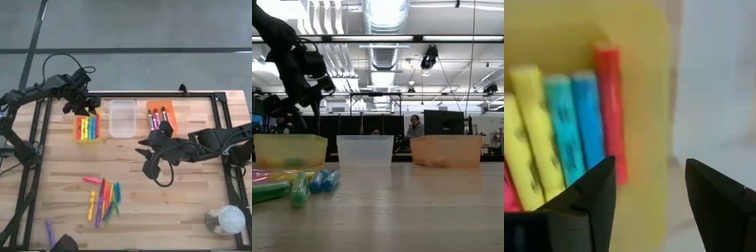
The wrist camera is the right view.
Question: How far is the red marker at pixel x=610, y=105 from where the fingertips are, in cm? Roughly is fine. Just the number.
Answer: 8

